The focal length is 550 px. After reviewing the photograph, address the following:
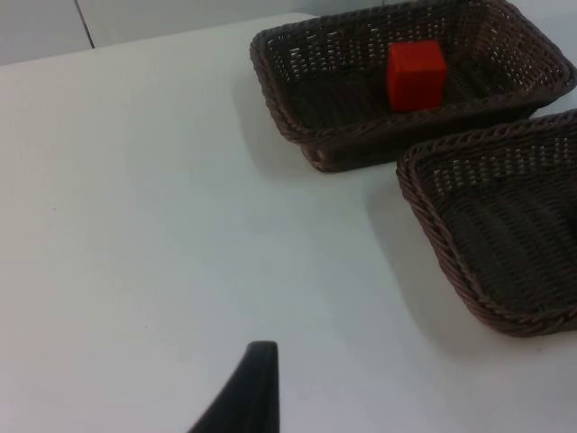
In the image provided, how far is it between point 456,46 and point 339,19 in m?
0.146

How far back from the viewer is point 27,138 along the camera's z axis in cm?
61.1

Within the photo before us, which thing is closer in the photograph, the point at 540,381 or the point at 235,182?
the point at 540,381

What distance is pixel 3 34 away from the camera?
68.0 cm

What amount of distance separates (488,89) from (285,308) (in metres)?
0.337

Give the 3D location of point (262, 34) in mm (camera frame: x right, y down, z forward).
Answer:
(-31, -205, 592)

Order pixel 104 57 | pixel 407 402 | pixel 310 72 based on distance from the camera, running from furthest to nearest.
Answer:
pixel 104 57 > pixel 310 72 > pixel 407 402

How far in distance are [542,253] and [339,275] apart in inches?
6.62

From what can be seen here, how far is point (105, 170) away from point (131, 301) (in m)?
0.171

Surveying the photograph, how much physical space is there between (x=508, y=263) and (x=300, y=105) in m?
0.271

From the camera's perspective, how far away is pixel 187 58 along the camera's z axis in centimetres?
69.6

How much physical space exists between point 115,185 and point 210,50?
246 millimetres

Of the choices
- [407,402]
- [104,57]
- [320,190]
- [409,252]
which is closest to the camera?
[407,402]

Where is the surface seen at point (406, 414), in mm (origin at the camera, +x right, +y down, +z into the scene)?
(81, 133, 395)

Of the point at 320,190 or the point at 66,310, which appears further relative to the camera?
the point at 320,190

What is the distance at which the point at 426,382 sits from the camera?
1.345 feet

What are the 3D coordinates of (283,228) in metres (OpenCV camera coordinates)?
(-0.008, 0.002, 0.511)

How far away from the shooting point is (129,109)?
635 mm

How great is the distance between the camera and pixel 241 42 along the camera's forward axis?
71.2cm

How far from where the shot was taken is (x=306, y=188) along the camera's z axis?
1.778 feet

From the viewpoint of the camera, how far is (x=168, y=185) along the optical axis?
55.4 cm

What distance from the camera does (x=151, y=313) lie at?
0.459 meters

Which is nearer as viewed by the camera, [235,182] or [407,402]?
[407,402]
